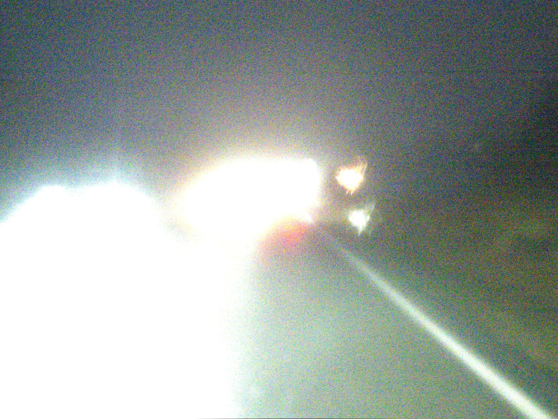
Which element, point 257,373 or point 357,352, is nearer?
point 257,373

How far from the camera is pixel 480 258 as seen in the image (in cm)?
2925

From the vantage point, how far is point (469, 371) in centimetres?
1019

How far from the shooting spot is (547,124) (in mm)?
33463

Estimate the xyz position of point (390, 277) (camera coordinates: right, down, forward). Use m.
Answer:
(1.98, 1.19, 21.12)

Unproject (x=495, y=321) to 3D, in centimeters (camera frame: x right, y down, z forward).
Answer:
(265, 136, 1462)

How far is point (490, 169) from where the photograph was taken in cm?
3776

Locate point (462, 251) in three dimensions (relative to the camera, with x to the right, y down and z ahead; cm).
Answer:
(502, 114, 3273)

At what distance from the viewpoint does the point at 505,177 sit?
122 ft

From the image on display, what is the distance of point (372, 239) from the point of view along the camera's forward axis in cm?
4361

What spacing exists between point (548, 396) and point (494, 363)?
6.77 ft

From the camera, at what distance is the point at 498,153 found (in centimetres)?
3748

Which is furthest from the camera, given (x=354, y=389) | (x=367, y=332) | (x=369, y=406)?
(x=367, y=332)

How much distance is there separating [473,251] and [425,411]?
79.0 feet

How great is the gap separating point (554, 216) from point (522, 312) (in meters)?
13.2

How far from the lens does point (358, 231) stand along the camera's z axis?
43.7 metres

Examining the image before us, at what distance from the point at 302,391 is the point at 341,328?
173 inches

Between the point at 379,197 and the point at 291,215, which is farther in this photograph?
the point at 291,215

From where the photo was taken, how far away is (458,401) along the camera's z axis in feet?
29.4

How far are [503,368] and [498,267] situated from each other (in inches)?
647

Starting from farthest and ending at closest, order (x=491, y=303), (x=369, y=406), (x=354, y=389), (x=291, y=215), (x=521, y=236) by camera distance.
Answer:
(x=291, y=215) → (x=521, y=236) → (x=491, y=303) → (x=354, y=389) → (x=369, y=406)

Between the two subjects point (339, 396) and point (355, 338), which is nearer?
point (339, 396)

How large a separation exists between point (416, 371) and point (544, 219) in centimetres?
1995
